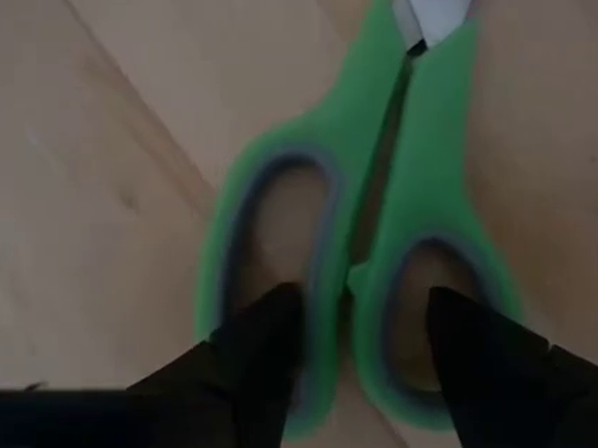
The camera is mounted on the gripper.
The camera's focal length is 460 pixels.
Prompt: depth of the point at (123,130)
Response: It's about 0.11 meters away.

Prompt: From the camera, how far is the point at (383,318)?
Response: About 0.10 meters.

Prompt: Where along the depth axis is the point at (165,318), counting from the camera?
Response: Approximately 0.12 meters.

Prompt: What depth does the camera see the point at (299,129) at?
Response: The depth is 0.10 meters.

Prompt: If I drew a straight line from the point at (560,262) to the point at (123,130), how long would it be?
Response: Looks like 0.11 meters.

